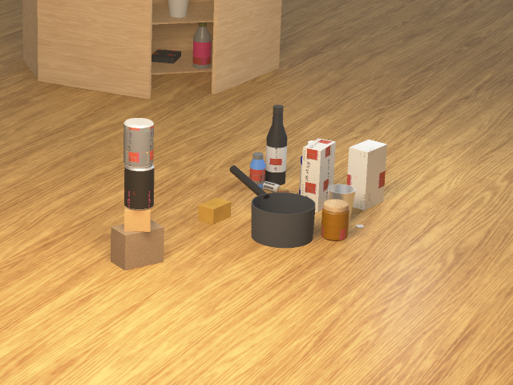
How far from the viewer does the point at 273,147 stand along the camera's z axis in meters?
4.654

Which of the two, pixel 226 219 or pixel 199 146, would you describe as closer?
pixel 226 219

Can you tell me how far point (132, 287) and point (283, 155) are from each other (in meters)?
0.883

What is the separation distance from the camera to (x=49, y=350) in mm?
3597

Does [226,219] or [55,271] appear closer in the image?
[55,271]

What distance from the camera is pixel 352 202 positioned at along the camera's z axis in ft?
14.403

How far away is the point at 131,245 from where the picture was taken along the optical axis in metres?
4.032

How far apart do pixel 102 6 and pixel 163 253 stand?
1.568 meters

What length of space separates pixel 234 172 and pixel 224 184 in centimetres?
24.6

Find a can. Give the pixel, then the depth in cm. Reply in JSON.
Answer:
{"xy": [138, 143], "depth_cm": 395.5}

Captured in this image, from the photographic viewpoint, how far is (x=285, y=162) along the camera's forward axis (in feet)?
15.381

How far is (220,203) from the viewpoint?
14.441ft

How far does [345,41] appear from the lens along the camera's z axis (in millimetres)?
6325

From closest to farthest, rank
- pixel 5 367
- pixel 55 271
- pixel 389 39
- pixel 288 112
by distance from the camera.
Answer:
pixel 5 367, pixel 55 271, pixel 288 112, pixel 389 39

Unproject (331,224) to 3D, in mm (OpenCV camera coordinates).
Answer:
(198, 86, 4270)

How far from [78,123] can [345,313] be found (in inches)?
64.08

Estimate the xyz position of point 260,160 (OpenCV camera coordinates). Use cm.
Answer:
(1.0, -9.3, 463.2)

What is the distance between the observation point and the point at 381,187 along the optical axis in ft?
14.992

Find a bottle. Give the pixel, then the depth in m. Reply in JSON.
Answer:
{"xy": [257, 169], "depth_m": 4.633}
